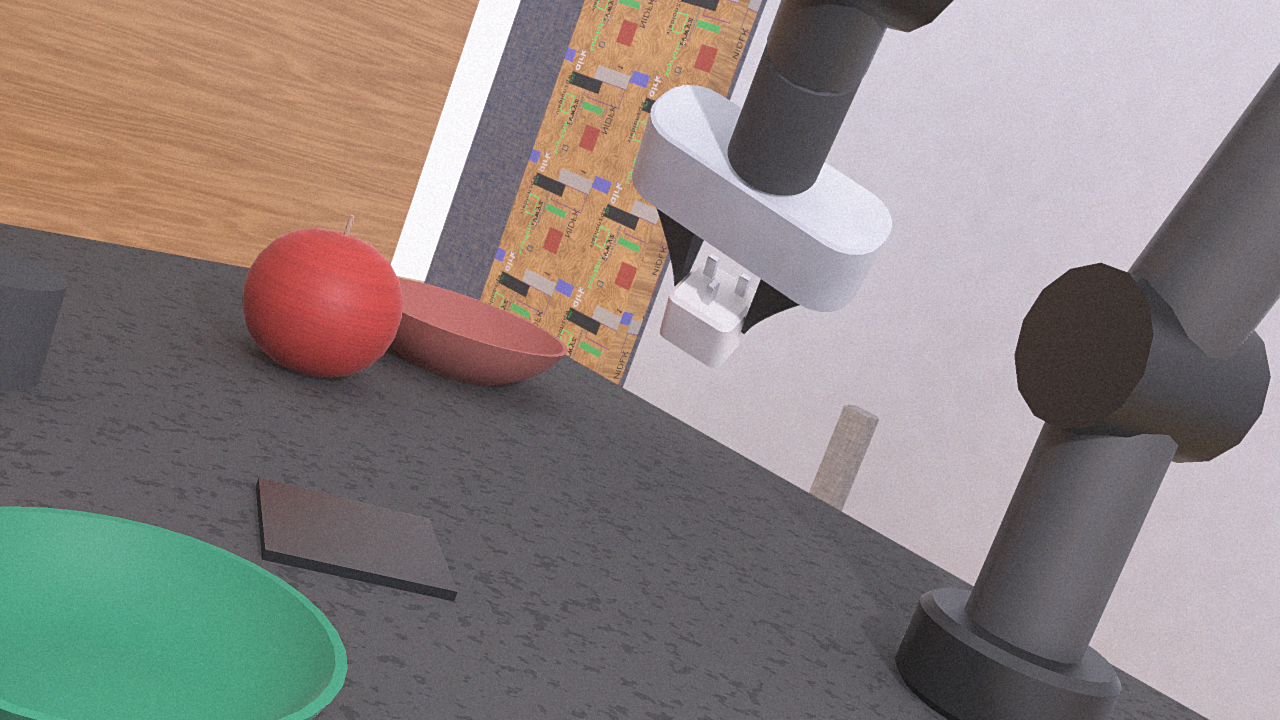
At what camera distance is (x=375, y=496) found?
540 mm

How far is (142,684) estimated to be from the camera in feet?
1.10

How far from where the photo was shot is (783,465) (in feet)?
14.06

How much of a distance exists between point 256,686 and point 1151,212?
3377 millimetres

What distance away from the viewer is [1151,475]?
52.0 centimetres

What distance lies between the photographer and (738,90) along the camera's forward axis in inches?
190.64

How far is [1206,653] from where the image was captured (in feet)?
10.06

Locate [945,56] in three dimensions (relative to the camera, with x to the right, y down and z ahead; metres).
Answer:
(0.908, -0.902, 4.066)

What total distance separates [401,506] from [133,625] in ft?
0.61

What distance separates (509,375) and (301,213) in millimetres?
354

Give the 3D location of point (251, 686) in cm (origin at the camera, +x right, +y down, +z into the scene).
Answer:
(-9.8, 8.2, 34.5)

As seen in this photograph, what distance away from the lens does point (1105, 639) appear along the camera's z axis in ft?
10.74

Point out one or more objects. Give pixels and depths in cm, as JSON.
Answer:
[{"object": "bowl", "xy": [465, 351], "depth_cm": 74.0}]

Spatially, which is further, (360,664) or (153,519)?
(153,519)

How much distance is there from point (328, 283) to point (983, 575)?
0.32 meters

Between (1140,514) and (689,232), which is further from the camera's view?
(689,232)

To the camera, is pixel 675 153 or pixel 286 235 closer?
pixel 286 235

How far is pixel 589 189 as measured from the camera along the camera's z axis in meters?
2.24
